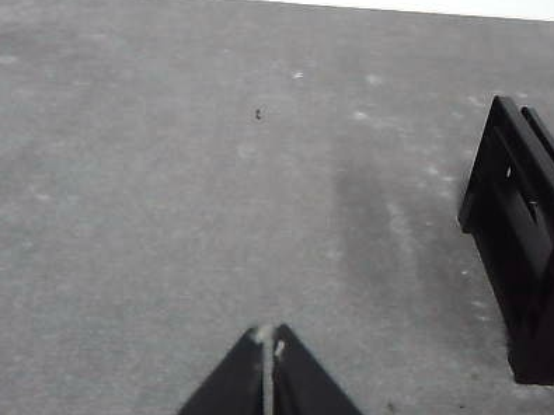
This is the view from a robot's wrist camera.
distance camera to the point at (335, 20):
658 mm
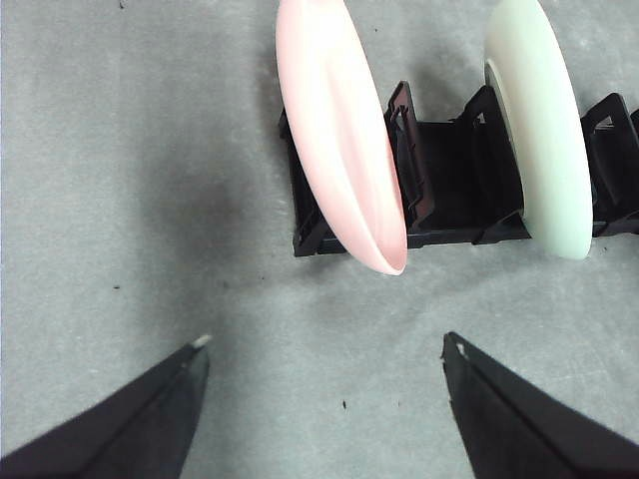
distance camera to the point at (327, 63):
311 mm
